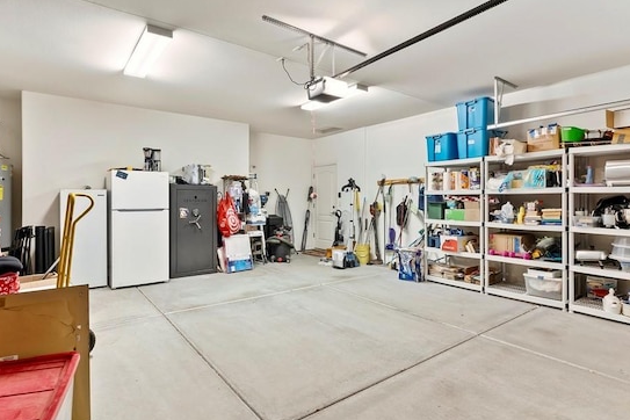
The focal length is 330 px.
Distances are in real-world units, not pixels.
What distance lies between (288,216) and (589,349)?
19.8 feet

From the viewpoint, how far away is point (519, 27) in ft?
9.94

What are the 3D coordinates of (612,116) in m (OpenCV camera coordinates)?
(3.24, -1.03, 3.68)

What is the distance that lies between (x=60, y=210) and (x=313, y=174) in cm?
541

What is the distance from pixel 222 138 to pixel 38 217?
326 centimetres

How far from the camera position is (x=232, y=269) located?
5.83 m

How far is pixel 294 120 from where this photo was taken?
6.43m

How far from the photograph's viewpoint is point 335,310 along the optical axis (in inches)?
151

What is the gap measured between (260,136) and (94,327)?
17.6ft

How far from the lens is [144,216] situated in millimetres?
4957

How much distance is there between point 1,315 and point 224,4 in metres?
2.52

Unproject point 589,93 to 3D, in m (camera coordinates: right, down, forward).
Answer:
(3.49, -1.49, 4.27)

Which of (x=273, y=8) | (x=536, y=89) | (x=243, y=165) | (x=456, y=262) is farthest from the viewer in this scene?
(x=243, y=165)

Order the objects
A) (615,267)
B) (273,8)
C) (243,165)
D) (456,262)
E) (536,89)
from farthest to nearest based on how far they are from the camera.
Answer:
(243,165)
(456,262)
(536,89)
(615,267)
(273,8)

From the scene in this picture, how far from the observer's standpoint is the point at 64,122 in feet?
16.2

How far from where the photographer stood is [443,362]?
104 inches

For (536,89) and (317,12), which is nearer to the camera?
(317,12)

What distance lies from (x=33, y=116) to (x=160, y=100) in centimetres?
182

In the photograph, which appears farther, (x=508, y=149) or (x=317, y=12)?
(x=508, y=149)

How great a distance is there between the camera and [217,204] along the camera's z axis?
6.07 meters

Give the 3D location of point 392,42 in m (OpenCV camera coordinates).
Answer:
(0.77, -1.68, 3.25)

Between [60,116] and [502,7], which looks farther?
[60,116]

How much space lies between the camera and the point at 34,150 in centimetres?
470
